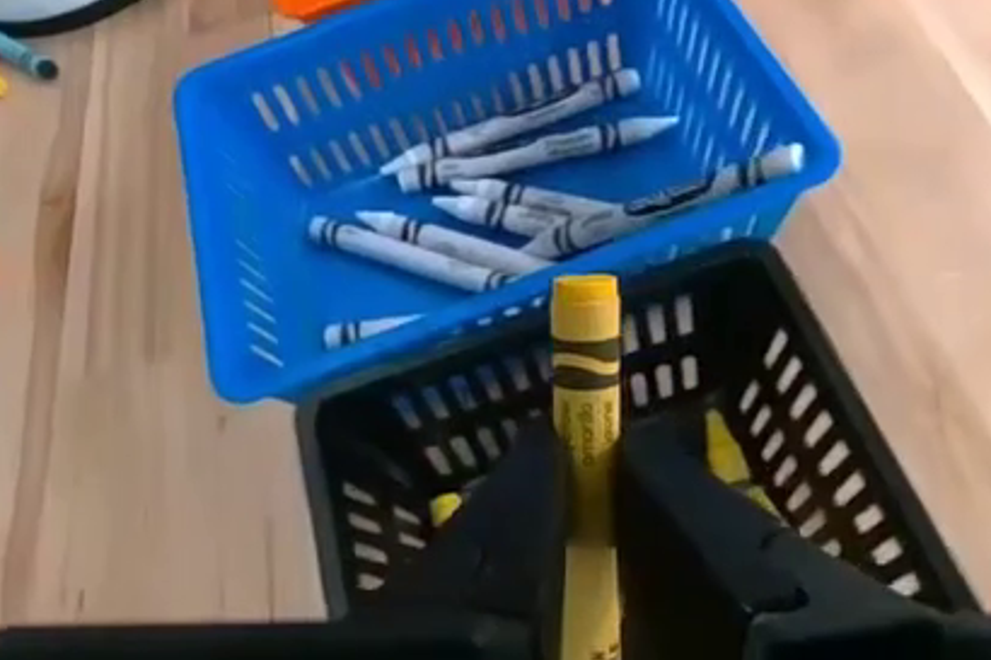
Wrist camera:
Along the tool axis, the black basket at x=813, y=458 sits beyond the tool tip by 5.4 cm.
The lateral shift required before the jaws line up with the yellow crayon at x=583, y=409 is 0.3 cm left.
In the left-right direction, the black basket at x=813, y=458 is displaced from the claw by 5.2 cm right.
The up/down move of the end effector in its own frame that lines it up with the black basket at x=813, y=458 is 3.2 cm down.
